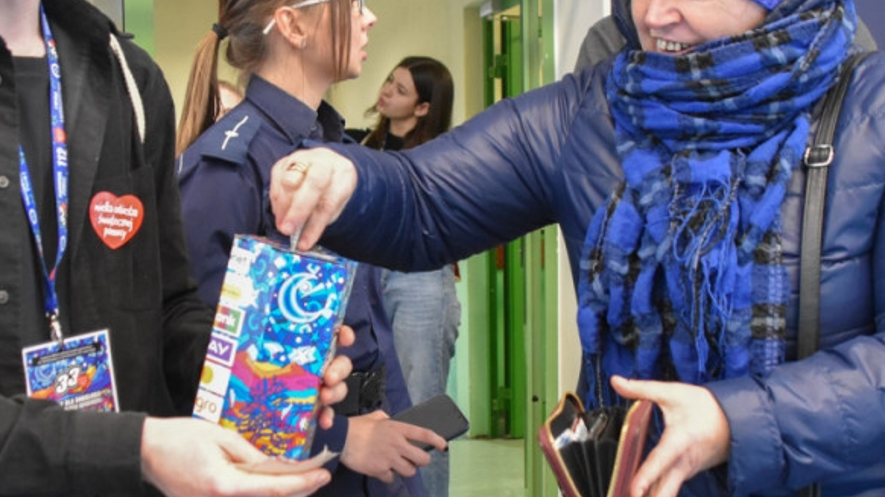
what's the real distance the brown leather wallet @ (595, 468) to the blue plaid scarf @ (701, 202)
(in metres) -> 0.34 m.
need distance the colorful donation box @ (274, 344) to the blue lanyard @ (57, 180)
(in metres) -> 0.32 m.
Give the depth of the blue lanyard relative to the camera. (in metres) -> 1.84 m.
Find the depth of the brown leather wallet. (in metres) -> 1.83 m.
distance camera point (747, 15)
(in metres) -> 1.95 m.
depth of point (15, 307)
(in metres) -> 1.78 m.
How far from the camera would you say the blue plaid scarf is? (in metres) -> 1.92 m.
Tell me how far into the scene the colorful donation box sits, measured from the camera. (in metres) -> 1.75 m.
